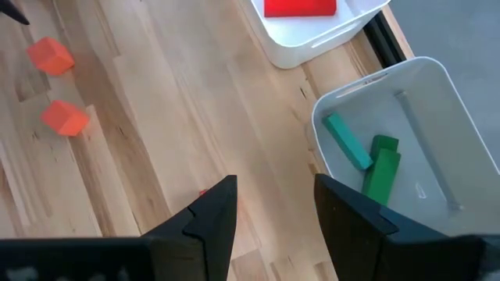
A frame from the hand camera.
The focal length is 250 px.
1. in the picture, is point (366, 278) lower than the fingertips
yes
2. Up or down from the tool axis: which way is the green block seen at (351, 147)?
down
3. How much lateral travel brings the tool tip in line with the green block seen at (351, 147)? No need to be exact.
10 centimetres right
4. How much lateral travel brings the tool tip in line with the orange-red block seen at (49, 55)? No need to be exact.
26 centimetres left
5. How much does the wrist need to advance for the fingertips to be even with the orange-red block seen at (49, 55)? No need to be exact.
around 23 centimetres
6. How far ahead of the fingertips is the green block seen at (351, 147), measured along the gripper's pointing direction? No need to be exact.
around 17 centimetres
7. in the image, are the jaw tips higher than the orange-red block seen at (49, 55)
no
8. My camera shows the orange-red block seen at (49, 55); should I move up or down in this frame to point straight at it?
up
